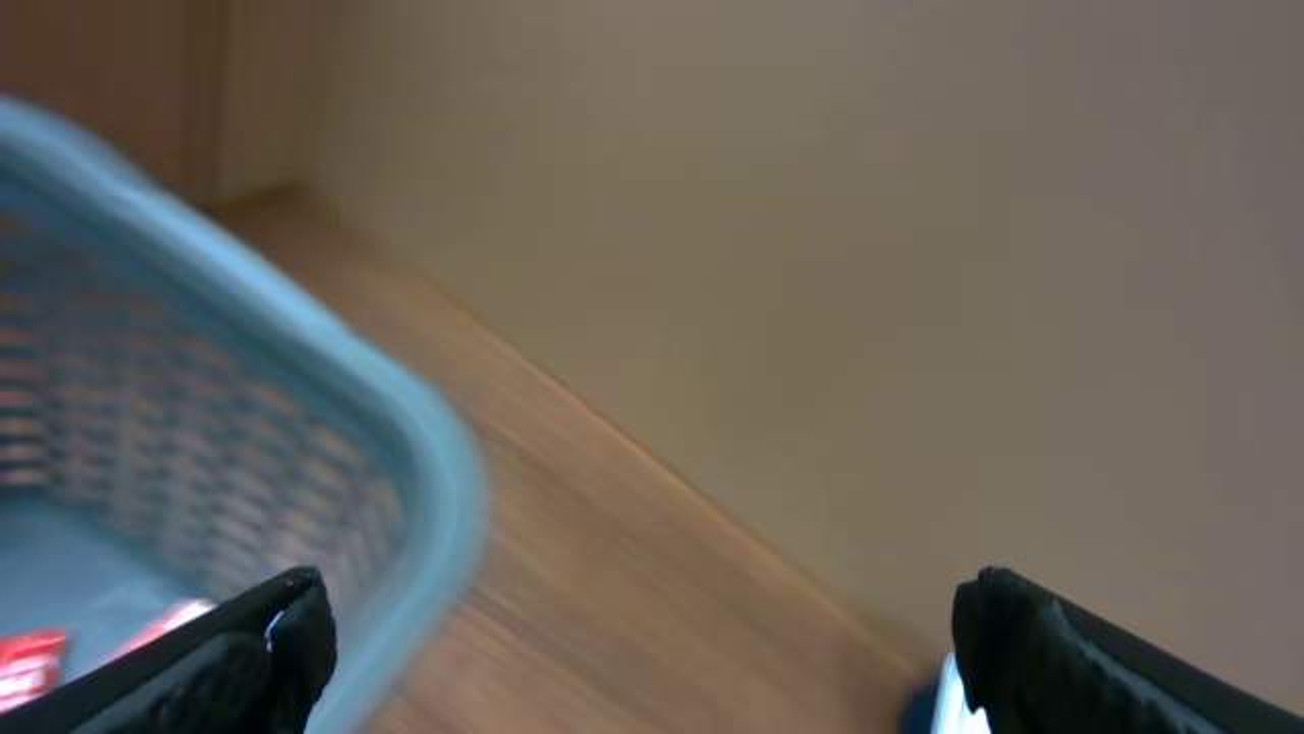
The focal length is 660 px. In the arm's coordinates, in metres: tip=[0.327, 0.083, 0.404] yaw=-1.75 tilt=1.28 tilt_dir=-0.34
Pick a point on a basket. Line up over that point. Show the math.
Basket: pixel (229, 449)
Going straight down, the gripper lands: below the image
Gap right in the image ≈ -0.107 m
Gap up in the image ≈ 0.153 m
Image right, in the arm's axes = (cos(yaw), sin(yaw)) = (cos(-1.75), sin(-1.75)) = (-0.178, -0.984)
Image up, in the arm's axes = (-sin(yaw), cos(yaw)) = (0.984, -0.178)
Move = gap right × image right + gap up × image up = -0.107 × (-0.178, -0.984) + 0.153 × (0.984, -0.178) = (0.170, 0.078) m
Goal = tip + move = (0.327, 0.083) + (0.170, 0.078) = (0.497, 0.161) m
Length of the move = √(0.170² + 0.078²) = 0.187 m
Already lined up (within 0.02 m)? 0.187 ≥ 0.02, so no
